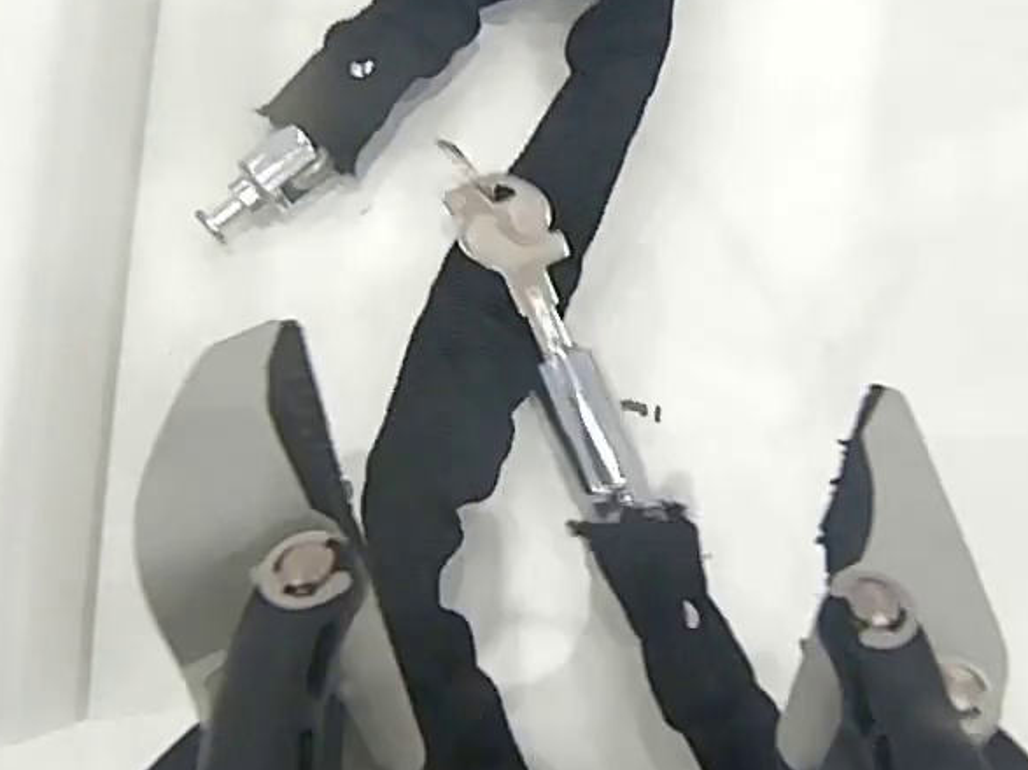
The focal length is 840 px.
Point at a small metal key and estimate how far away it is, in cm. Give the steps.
Location: (503, 219)
Edge pixels: (482, 173), (627, 506)
Apparent size = √((627 − 482)² + (506 − 173)²) = 363 px
True size ≈ 9.2 cm
Distance from the camera = focal length × true size ÷ apparent size = 840 × 9.2 ÷ 363 = 21.3 cm
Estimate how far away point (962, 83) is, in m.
0.261
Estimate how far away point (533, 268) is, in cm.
21.0
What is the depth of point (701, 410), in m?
0.227
